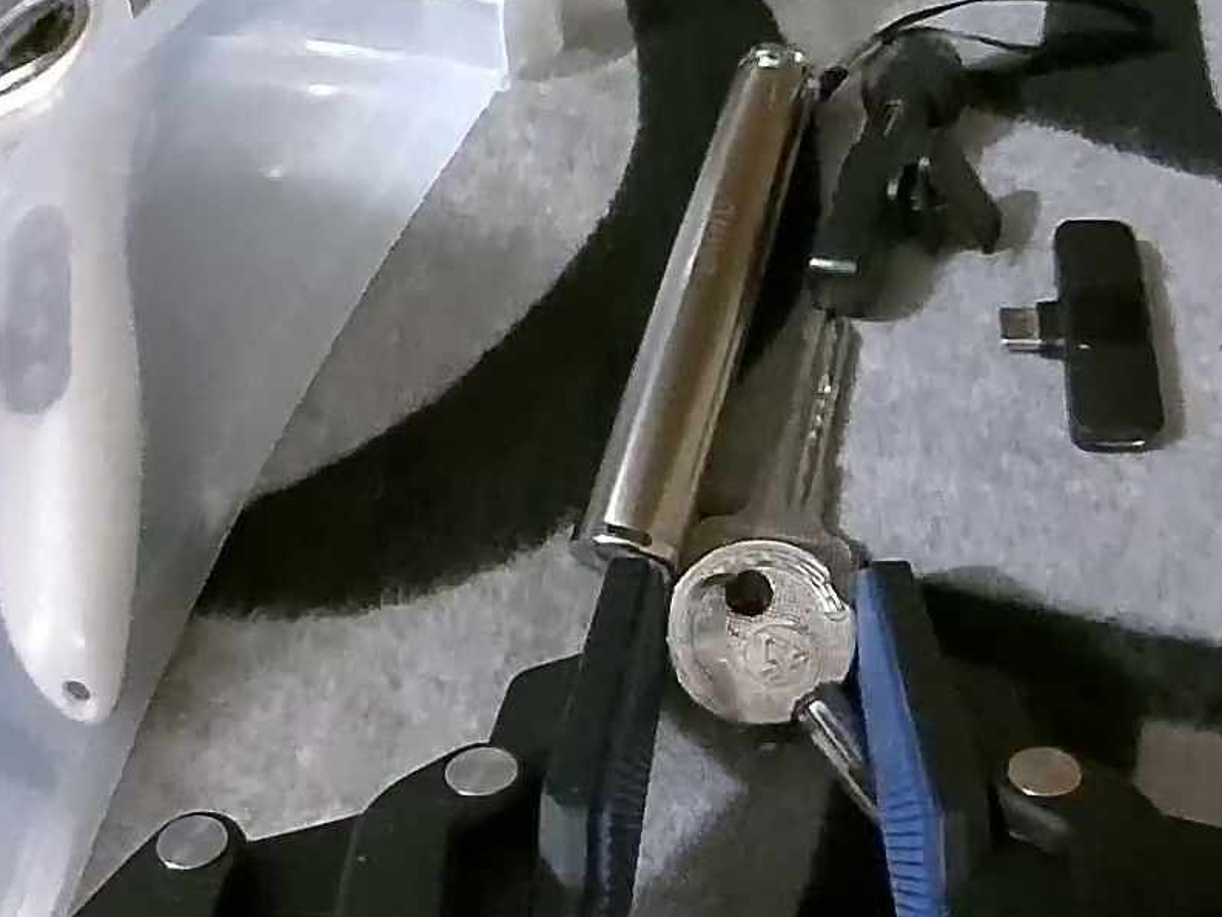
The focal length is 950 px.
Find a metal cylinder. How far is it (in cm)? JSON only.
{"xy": [641, 506], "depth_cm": 12.7}
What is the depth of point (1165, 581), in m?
0.130
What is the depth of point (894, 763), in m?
0.086
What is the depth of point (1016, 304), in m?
0.159
